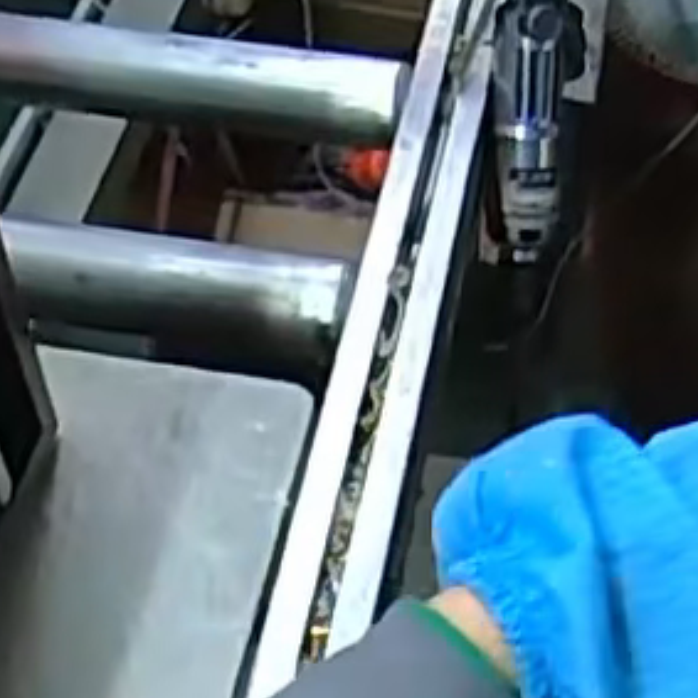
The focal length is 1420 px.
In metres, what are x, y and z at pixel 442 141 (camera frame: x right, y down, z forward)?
(0.048, -0.106, 0.723)

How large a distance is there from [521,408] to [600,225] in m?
0.207

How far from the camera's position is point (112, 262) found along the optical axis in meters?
0.671

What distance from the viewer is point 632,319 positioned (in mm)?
1396

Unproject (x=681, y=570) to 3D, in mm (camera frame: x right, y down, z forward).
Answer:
(92, 61, 385)

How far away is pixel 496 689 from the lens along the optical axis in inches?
14.99

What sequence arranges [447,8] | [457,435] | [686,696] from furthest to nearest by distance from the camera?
1. [457,435]
2. [447,8]
3. [686,696]

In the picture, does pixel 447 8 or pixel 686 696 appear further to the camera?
pixel 447 8

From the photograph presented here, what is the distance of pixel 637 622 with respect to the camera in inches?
15.09

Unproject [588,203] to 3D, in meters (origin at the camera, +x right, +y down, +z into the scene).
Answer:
(0.225, -0.136, 1.317)

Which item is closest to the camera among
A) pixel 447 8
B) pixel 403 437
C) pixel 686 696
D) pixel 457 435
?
pixel 686 696

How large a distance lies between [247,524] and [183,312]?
14.2 cm

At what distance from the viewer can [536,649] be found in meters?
0.381

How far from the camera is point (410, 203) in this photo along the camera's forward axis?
2.205ft

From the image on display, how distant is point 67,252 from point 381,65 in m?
0.201

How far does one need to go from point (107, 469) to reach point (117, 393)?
0.040 metres

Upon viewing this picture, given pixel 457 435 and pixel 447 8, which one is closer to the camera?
pixel 447 8

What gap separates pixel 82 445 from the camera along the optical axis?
589mm

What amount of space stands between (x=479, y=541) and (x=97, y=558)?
202mm

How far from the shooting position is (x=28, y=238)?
0.677m

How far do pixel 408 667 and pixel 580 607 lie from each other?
0.052m

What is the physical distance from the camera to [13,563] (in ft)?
1.816

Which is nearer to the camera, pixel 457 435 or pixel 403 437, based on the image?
pixel 403 437
